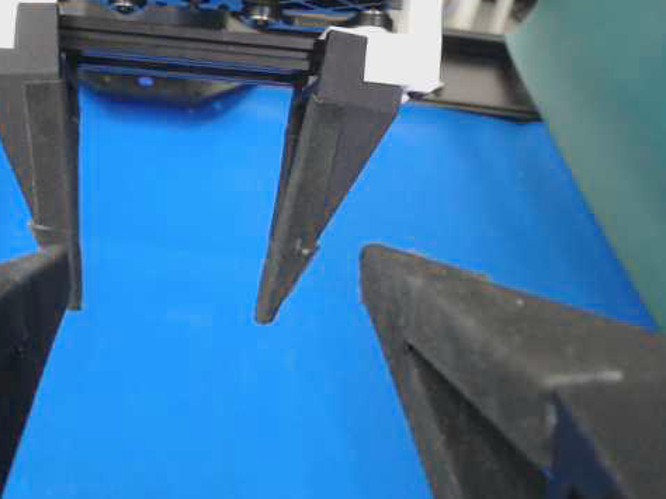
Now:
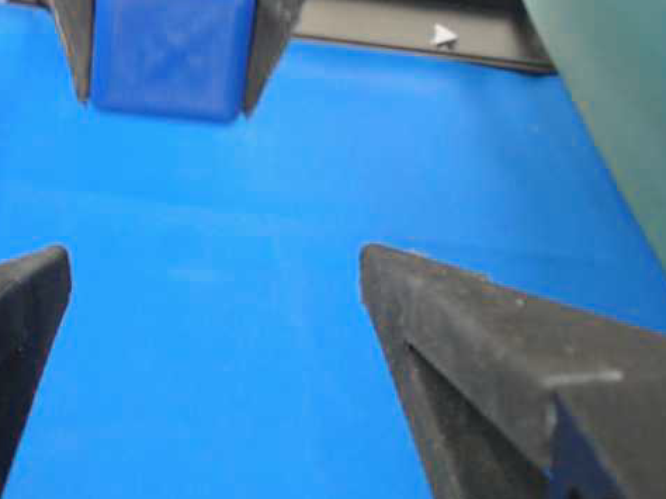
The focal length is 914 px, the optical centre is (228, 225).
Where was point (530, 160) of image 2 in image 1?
[517, 205]
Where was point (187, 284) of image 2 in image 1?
[181, 328]
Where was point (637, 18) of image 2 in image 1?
[618, 67]
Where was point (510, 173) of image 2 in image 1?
[497, 217]
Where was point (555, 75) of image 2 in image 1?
[540, 121]
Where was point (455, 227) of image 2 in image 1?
hidden
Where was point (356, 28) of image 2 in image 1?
hidden
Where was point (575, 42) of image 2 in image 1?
[559, 89]
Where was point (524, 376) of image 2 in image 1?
on the gripper
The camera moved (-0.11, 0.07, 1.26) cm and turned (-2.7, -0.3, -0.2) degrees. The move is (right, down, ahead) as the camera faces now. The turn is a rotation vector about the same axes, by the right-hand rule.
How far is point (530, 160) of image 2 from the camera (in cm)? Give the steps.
In image 1: (517, 205)
Lens distortion: small
With the camera's turn undone = (517, 205) rotated by (2.7, 0.3, 0.2) degrees = (523, 163)
Disparity in x = 523 − 530 = -7 px, too small to triangulate
Depth ≈ 70.0 cm
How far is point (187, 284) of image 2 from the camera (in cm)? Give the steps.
In image 1: (181, 328)
Lens distortion: small
With the camera's turn undone = (181, 328) rotated by (2.7, 0.3, 0.2) degrees = (186, 284)
Disparity in x = 186 − 187 = -1 px, too small to triangulate
Depth ≈ 54.5 cm
